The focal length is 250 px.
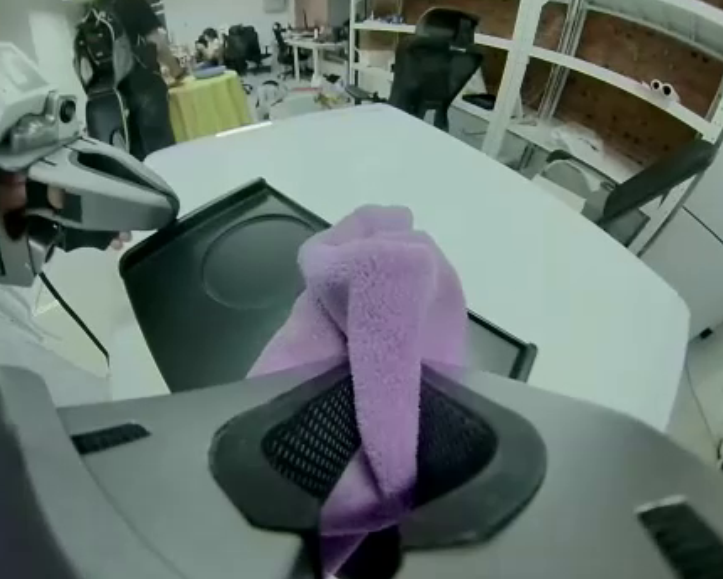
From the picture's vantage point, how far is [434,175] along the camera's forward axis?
0.36 m

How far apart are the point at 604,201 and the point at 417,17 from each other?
257.6 centimetres

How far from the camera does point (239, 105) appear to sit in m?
1.38

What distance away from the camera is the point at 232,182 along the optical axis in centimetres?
35.1

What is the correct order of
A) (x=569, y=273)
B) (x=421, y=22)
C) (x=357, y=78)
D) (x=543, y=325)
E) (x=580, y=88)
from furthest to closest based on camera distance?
(x=357, y=78), (x=580, y=88), (x=421, y=22), (x=569, y=273), (x=543, y=325)

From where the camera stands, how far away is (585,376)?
0.19 meters

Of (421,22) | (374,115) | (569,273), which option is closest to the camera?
(569,273)

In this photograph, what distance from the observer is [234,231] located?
0.18m

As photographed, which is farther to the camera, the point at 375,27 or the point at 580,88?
the point at 375,27

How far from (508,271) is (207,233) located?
0.30 metres

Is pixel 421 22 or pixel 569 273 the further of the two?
pixel 421 22

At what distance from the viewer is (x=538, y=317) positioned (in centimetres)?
22.5

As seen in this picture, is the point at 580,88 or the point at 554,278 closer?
the point at 554,278

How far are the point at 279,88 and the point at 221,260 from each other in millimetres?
2973

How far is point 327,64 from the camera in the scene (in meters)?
3.02

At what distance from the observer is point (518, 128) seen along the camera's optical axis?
1.04m

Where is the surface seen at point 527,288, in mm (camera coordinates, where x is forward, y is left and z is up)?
(244, -178, -6)

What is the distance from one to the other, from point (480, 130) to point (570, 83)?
84.0 centimetres

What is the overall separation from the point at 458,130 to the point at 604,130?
125.1 centimetres

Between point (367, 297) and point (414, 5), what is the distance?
3.22m

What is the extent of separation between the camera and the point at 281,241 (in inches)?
6.92

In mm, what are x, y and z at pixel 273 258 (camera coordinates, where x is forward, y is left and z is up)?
(168, 60, 20)

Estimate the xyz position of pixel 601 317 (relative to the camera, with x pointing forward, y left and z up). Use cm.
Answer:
(21.7, -26.2, -4.5)
